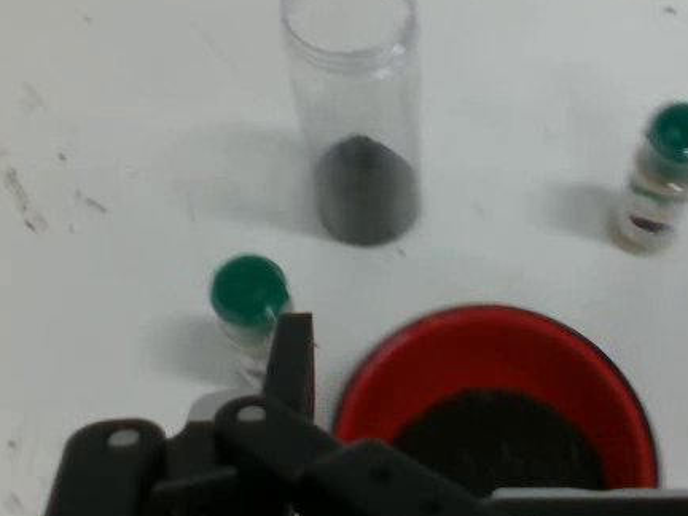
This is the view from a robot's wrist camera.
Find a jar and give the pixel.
x=354, y=97
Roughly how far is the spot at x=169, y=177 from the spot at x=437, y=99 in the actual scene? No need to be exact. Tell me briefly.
The straight-line distance between the spot at x=169, y=177 and the spot at x=437, y=99 is 18 centimeters.
